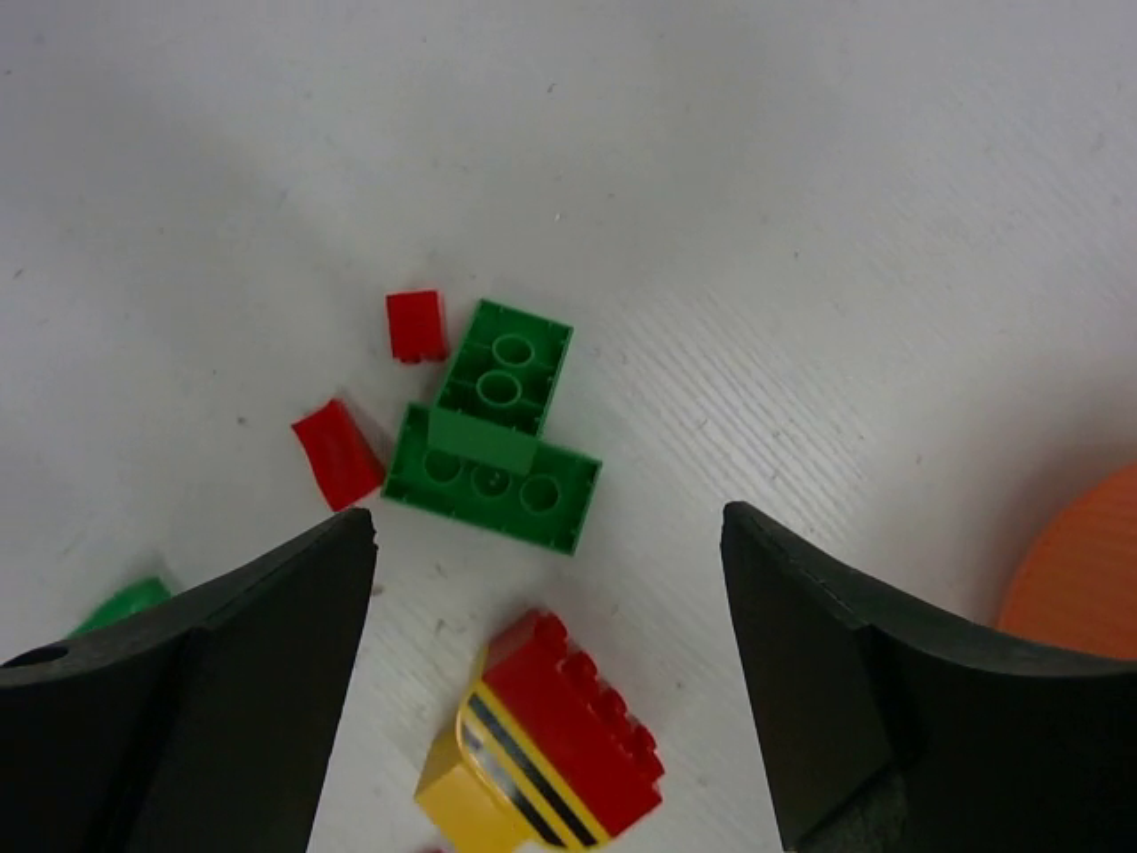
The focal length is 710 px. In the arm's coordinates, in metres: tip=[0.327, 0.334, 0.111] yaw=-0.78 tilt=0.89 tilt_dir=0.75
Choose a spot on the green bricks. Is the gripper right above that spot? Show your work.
Green bricks: at (498, 441)
Spot straight below the gripper: (546, 495)
Offset right in the image ≈ -0.013 m
Offset up in the image ≈ 0.018 m
Image right, in the arm's axes = (cos(yaw), sin(yaw)) = (cos(-0.78), sin(-0.78)) = (0.711, -0.703)
Image up, in the arm's axes = (-sin(yaw), cos(yaw)) = (0.703, 0.711)
Move = offset right × image right + offset up × image up = -0.013 × (0.711, -0.703) + 0.018 × (0.703, 0.711) = (0.003, 0.022) m
Goal = tip + move = (0.327, 0.334) + (0.003, 0.022) = (0.330, 0.356) m
Length of the move = √(0.003² + 0.022²) = 0.022 m
Lined up (within 0.02 m)? 0.022 ≥ 0.02, so no
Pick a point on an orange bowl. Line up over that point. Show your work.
Orange bowl: at (1093, 569)
Spot straight below the gripper: (546, 495)
Offset right in the image ≈ 0.153 m
Offset up in the image ≈ -0.021 m
Image right, in the arm's axes = (cos(yaw), sin(yaw)) = (cos(-0.78), sin(-0.78)) = (0.711, -0.703)
Image up, in the arm's axes = (-sin(yaw), cos(yaw)) = (0.703, 0.711)
Move = offset right × image right + offset up × image up = 0.153 × (0.711, -0.703) + (-0.021) × (0.703, 0.711) = (0.094, -0.122) m
Goal = tip + move = (0.327, 0.334) + (0.094, -0.122) = (0.421, 0.212) m
Length of the move = √(0.094² + (-0.122)²) = 0.154 m
Already lined up (within 0.02 m)? 0.154 ≥ 0.02, so no
